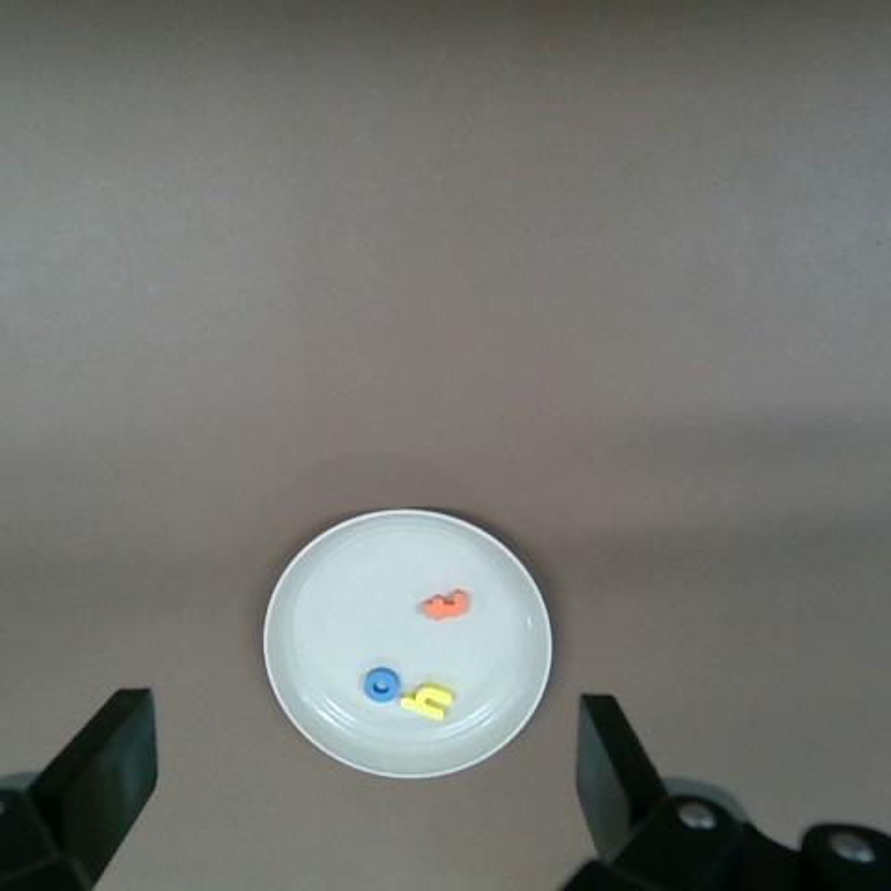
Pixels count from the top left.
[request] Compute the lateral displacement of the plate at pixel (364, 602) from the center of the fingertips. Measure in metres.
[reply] Should be 0.026 metres left.
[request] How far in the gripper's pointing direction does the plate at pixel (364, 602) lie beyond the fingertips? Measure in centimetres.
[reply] 33.9 centimetres from the fingertips.
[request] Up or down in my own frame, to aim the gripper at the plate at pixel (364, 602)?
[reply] Go down.
